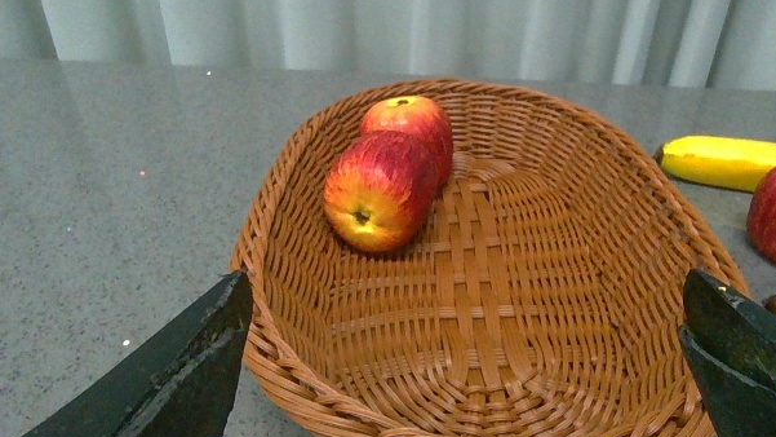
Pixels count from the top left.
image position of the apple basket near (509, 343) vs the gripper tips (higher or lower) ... lower
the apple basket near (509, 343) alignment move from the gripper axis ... right: 41 millimeters and down: 142 millimeters
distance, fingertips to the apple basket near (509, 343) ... 183 millimeters
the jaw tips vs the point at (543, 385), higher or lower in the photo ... higher
